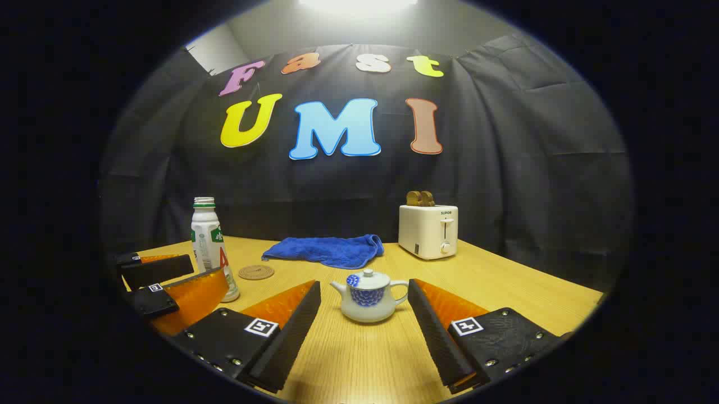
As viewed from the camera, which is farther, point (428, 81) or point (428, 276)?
point (428, 81)

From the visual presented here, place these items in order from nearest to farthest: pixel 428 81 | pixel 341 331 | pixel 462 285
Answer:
pixel 341 331 < pixel 462 285 < pixel 428 81

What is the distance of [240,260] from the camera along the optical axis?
15.84 inches

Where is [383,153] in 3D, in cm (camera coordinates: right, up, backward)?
(9.1, 23.5, -66.1)

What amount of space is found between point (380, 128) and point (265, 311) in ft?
2.399

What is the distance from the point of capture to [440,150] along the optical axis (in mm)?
699

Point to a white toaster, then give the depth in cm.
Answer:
[428, 230], 43.4 cm

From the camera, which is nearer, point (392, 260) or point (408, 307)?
point (408, 307)

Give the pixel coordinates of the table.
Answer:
(505,280)

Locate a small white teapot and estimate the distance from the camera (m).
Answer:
(368, 303), 0.186 m

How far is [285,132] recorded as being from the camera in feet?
2.006

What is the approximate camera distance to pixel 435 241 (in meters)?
0.428

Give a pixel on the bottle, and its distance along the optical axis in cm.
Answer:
(208, 241), 18.4 cm

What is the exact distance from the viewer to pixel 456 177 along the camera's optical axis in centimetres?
70.9

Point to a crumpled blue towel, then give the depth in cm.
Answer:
(326,249), 48.5 cm

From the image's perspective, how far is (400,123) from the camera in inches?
26.20

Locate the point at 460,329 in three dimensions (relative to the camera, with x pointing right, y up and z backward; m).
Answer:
(0.053, -0.073, -0.061)

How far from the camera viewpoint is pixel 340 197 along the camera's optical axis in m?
0.653

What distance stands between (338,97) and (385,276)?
76.6 centimetres

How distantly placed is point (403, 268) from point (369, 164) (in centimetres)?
44.0

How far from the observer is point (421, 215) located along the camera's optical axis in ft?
1.481

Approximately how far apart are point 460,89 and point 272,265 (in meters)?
1.181

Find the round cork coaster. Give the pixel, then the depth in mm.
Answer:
(256,272), 338 mm
